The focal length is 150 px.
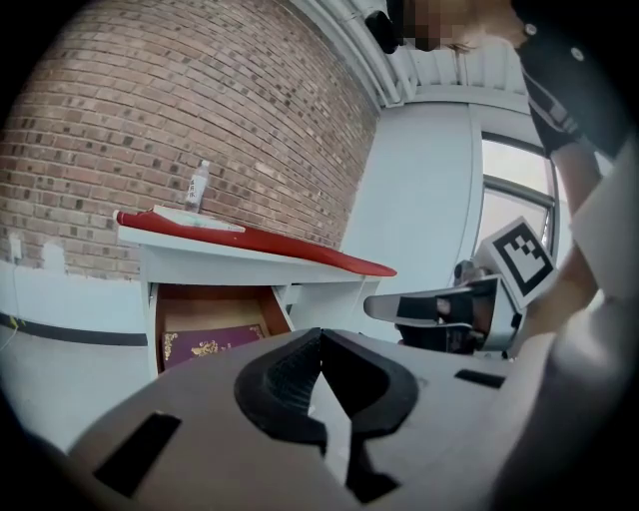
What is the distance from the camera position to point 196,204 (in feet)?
1.622

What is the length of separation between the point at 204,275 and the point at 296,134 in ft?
3.330

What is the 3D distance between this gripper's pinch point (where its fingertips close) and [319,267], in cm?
38.3

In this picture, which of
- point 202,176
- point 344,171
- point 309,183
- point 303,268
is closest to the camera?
point 303,268

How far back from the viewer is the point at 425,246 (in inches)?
41.55

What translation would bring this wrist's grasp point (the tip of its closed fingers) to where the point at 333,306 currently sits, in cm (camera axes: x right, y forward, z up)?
(9.4, 76.9, -26.4)

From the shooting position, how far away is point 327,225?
1.331m

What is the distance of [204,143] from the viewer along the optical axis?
1.663 ft

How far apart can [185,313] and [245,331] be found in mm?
153

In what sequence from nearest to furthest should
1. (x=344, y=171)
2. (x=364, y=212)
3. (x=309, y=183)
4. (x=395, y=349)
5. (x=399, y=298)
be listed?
(x=395, y=349) → (x=399, y=298) → (x=309, y=183) → (x=344, y=171) → (x=364, y=212)

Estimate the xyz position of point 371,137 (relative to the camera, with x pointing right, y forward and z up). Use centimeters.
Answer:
(62.7, 140.8, 134.4)

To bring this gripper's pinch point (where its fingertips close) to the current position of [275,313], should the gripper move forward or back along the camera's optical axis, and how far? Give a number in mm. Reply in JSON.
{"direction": "forward", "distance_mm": 271}

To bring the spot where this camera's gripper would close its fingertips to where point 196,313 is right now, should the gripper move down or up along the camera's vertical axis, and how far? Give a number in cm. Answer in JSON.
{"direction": "down", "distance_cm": 9.2}

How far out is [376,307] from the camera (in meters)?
0.148

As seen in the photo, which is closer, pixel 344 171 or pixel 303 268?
pixel 303 268

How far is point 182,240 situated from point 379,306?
0.245 m

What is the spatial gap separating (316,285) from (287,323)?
64.7 cm

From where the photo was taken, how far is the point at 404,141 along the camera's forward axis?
3.989ft

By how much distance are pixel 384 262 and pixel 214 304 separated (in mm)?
1257

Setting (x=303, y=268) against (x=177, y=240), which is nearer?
(x=177, y=240)

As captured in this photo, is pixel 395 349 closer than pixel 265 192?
Yes

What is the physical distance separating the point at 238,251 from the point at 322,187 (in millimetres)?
1084

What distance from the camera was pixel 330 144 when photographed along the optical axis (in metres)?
1.050

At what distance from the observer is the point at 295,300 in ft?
3.485

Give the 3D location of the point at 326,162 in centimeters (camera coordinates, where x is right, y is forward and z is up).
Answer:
(7.9, 108.6, 73.6)

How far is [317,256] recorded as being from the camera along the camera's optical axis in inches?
13.43

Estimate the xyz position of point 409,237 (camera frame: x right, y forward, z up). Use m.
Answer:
(0.778, 1.142, 0.147)
